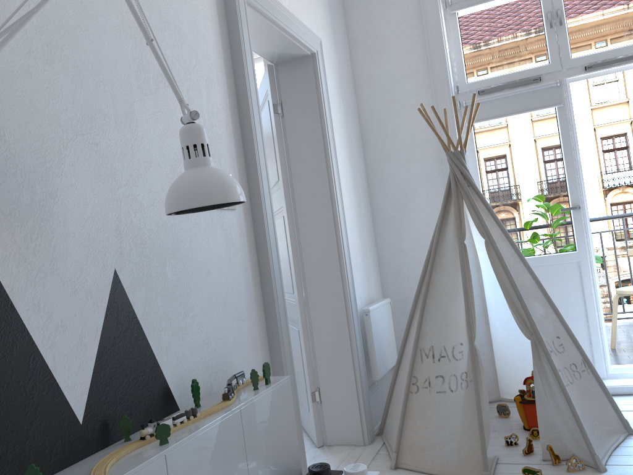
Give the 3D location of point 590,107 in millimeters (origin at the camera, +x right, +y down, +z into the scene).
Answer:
(11580, -5660, 23154)

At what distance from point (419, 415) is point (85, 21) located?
6.76ft

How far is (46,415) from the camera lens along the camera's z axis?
1.14 meters

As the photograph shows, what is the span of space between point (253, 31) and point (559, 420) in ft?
7.13

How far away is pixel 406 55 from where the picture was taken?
138 inches

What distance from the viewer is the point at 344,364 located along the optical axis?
2.86 metres

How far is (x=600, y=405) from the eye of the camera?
2.53 meters

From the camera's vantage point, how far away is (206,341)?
5.58 feet

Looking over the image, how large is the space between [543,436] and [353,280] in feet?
3.79

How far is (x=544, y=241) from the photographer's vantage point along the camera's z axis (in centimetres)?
337

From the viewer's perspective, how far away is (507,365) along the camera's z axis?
3.12 m

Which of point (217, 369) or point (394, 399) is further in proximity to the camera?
point (394, 399)

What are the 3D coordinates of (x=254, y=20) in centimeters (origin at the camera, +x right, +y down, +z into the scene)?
(-27, -96, 239)

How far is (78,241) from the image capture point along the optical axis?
128 cm

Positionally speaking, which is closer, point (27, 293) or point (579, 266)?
point (27, 293)

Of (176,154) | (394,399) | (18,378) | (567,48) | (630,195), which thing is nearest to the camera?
(18,378)

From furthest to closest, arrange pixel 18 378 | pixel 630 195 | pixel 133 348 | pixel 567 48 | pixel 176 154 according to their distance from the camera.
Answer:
pixel 630 195 > pixel 567 48 > pixel 176 154 > pixel 133 348 > pixel 18 378

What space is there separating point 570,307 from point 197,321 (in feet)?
8.24

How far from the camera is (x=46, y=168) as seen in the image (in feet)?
4.01

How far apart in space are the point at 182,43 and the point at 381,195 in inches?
79.8

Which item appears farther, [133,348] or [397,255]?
[397,255]

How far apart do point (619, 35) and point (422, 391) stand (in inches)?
93.2

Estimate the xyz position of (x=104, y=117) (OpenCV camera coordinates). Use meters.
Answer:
(-0.55, -0.32, 1.42)
